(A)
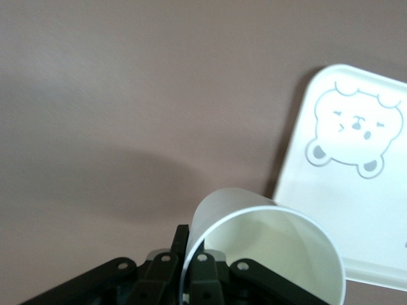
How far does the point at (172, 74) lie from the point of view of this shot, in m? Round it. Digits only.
0.24
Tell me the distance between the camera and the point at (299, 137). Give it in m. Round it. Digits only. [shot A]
0.26
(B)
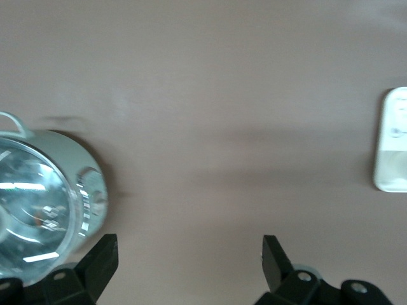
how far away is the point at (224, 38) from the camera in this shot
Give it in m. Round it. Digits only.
0.49
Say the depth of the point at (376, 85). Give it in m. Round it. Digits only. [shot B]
0.51
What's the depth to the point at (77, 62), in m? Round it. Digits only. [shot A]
0.23
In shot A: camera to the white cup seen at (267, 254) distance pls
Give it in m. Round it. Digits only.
0.19
